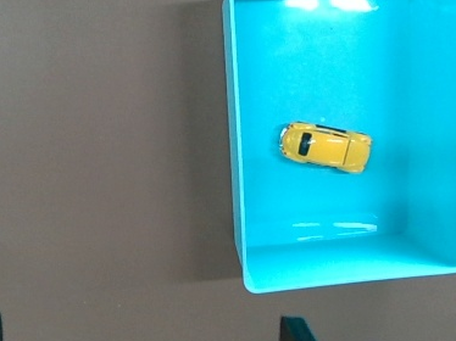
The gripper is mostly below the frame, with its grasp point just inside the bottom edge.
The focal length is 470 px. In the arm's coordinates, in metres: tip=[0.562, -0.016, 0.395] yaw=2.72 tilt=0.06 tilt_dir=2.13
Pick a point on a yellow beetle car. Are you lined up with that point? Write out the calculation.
Yellow beetle car: pixel (307, 141)
Going straight down, the gripper lands at: (147, 156)
Gap right in the picture ~ 0.179 m
Gap up in the picture ~ 0.018 m
Picture right, in the arm's axes = (cos(yaw), sin(yaw)) = (cos(2.72), sin(2.72)) = (-0.912, 0.409)
Picture up, in the arm's axes = (-sin(yaw), cos(yaw)) = (-0.409, -0.912)
Move = gap right * picture right + gap up * picture up = 0.179 * (-0.912, 0.409) + 0.018 * (-0.409, -0.912) = (-0.171, 0.057) m
New position = tip + move = (0.562, -0.016) + (-0.171, 0.057) = (0.391, 0.041) m
Length of the move = sqrt((-0.171)**2 + 0.057**2) = 0.180 m
Lined up (within 0.02 m)? 0.180 >= 0.02, so no
